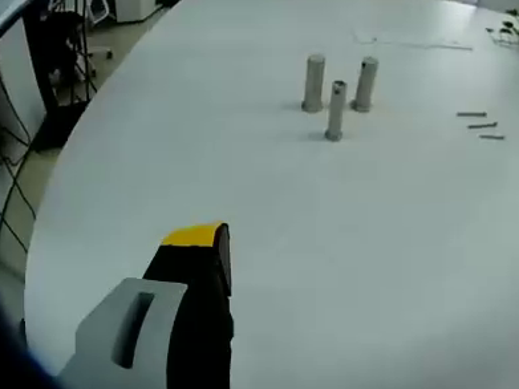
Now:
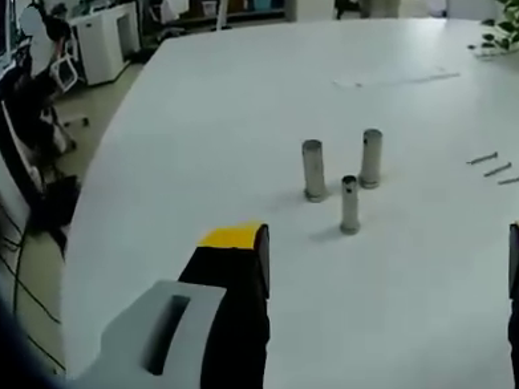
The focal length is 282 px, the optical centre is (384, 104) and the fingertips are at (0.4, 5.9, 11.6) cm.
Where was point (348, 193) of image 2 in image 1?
[335, 96]
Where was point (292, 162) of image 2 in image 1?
[297, 83]
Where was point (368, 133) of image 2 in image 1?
[367, 60]
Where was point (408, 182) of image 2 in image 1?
[395, 117]
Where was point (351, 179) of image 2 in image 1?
[340, 84]
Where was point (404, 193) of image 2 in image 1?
[389, 124]
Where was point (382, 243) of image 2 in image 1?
[359, 154]
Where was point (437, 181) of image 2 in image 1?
[422, 121]
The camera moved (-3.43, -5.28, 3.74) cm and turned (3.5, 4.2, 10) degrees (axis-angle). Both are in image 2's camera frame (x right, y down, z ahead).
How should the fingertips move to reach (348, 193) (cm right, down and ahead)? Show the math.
Same point in image 1: (335, 96)
Lens distortion: small
With the camera's turn undone = (335, 96) rotated by (-3.5, -4.2, -10) degrees = (314, 124)
Shift in y = 124 − 193 = -69 px
Pixels from centre = 124 − 104 = 20 px
Depth = (focal length × move down − pixels from centre × move ahead) / shift = (282 × (-5.28) − 20 × 3.74) / (-69) = (-1488.96 − 74.8) / (-69) = -1563.76 / (-69) = 22.7 cm
Right of the camera ≈ -3.0 cm
Down from the camera ≈ 7.4 cm
From the fingertips = (right, down, depth) − fingertips = (-3.0, 7.4, 22.7) − (0.4, 5.9, 11.6) = (-3.4, 1.5, 11.1) cm
Between the fingers? no
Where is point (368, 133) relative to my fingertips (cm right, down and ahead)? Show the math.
Same point in image 1: (367, 60)
Lens distortion: small
With the camera's turn undone = (367, 60) rotated by (-3.5, -4.2, -10) degrees = (341, 83)
Shift in y = 83 − 133 = -50 px
Pixels from centre = 83 − 104 = -21 px
Depth = (focal length × move down − pixels from centre × move ahead) / shift = (282 × (-5.28) − (-21) × 3.74) / (-50) = (-1488.96 − (-78.54)) / (-50) = -1410.42 / (-50) = 28.2 cm
Right of the camera = (x − centre x) × depth / focal length = (368 − 384) × 28.2 / 282 = -1.6 cm
Down from the camera = (y − centre y) × depth / focal length = (133 − 104) × 28.2 / 282 = 2.9 cm
From the fingertips = (right, down, depth) − fingertips = (-1.6, 2.9, 28.2) − (0.4, 5.9, 11.6) = (-2.0, -3.0, 16.6) cm
Between the fingers? no
